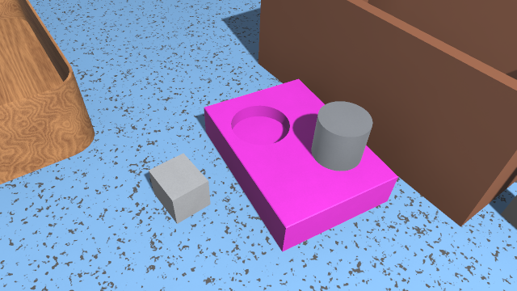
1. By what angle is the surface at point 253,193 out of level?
90 degrees
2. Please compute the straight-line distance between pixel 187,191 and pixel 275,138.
3.0in
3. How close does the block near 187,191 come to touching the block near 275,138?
0.9in
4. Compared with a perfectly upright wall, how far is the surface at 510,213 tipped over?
0 degrees
